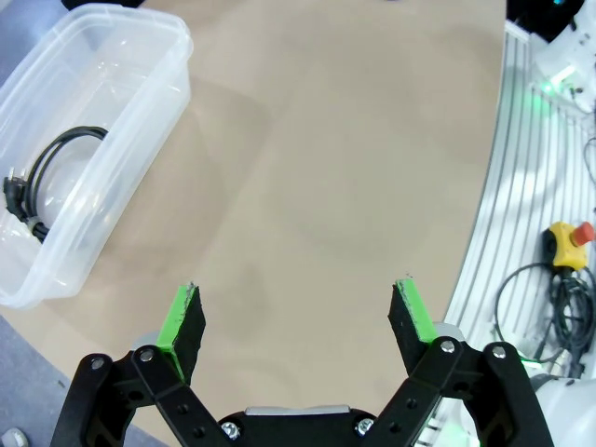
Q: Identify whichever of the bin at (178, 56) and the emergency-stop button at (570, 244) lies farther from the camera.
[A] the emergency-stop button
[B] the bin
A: A
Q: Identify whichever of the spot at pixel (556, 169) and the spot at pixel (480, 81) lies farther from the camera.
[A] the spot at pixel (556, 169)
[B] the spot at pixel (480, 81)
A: A
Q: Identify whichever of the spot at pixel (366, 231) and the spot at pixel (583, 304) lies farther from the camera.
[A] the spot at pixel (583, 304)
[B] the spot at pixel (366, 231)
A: A
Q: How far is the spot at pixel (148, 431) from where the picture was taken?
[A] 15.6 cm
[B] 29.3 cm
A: B
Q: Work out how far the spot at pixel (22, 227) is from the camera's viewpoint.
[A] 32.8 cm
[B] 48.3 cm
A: A
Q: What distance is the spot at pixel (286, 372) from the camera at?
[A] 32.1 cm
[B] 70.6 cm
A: A
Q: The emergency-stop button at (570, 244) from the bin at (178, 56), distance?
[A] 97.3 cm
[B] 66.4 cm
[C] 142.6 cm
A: B
